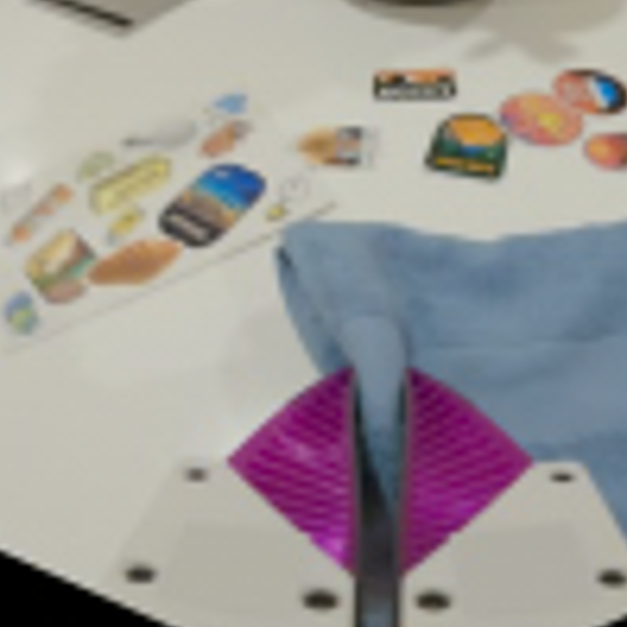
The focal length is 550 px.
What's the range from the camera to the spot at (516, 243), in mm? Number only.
244
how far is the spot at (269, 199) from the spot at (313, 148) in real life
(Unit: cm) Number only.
4.8
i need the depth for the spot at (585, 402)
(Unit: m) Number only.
0.200
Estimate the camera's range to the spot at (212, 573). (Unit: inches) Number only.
3.2
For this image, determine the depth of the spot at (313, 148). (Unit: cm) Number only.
33.4
